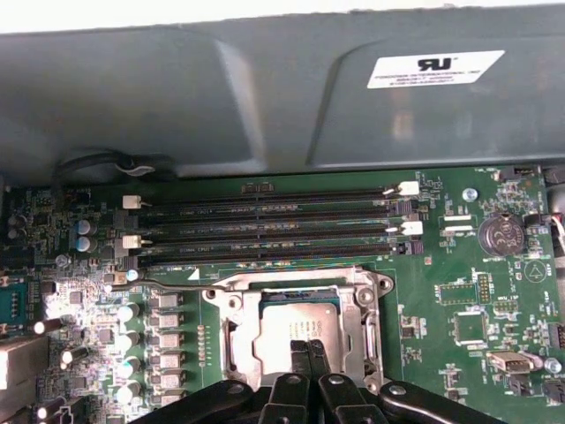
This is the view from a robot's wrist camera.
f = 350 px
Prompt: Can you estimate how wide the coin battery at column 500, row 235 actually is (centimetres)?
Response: 2.4 cm

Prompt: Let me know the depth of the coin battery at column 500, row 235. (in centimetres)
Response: 18.7 cm

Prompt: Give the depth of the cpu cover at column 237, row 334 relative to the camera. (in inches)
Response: 7.1 in

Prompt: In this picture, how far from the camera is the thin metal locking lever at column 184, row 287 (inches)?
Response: 7.2 in

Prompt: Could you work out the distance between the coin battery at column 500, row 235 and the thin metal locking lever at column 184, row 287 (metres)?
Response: 0.172 m

